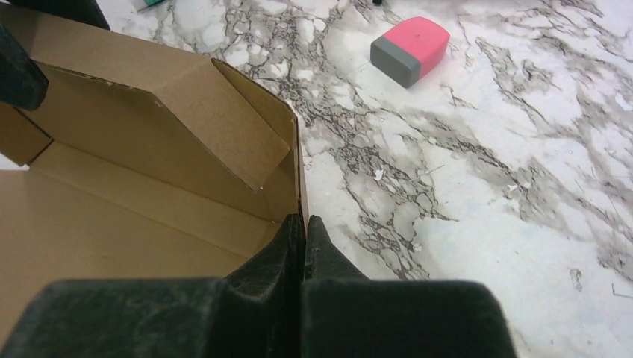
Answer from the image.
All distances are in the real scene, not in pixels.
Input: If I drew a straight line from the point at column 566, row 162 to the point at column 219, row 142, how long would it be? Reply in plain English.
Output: The 3D distance between the point at column 566, row 162 and the point at column 219, row 142 comes to 8.8 inches.
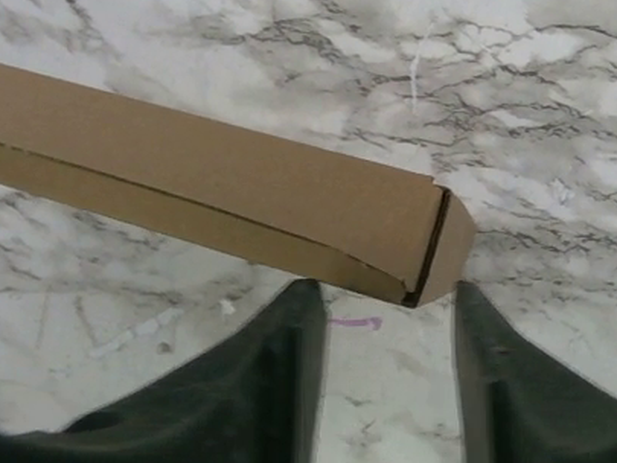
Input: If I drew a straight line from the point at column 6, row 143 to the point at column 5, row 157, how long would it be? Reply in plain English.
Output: The 3D distance between the point at column 6, row 143 and the point at column 5, row 157 comes to 0.2 inches.
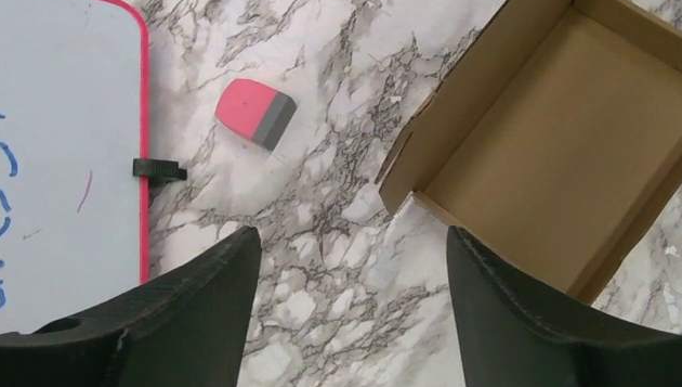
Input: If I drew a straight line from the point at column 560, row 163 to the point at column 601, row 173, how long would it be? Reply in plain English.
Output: The 3D distance between the point at column 560, row 163 and the point at column 601, row 173 comes to 1.2 inches.
